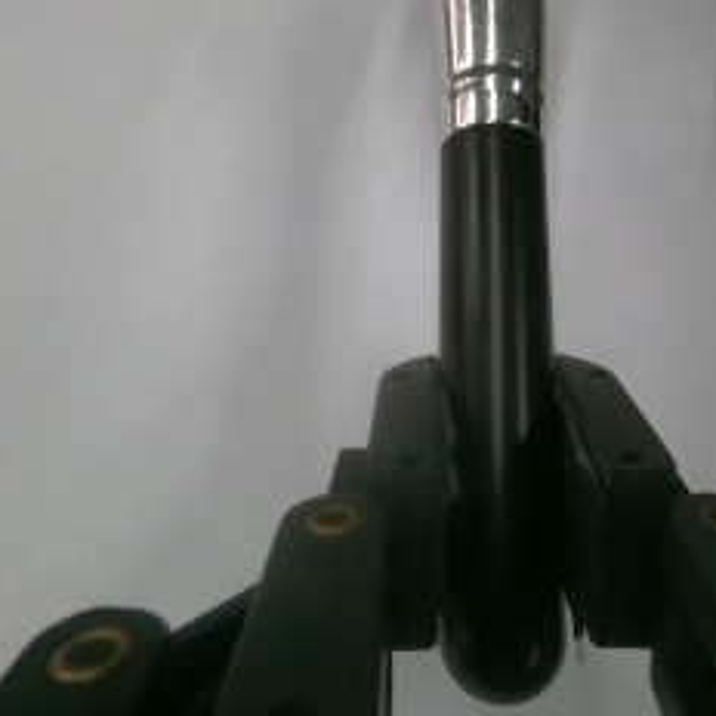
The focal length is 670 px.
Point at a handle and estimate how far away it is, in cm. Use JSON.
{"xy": [495, 353], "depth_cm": 8.7}
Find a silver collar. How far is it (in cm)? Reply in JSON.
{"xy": [492, 69], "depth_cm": 9.4}
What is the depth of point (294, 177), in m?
0.166
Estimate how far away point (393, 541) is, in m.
0.072
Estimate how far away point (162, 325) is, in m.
0.149
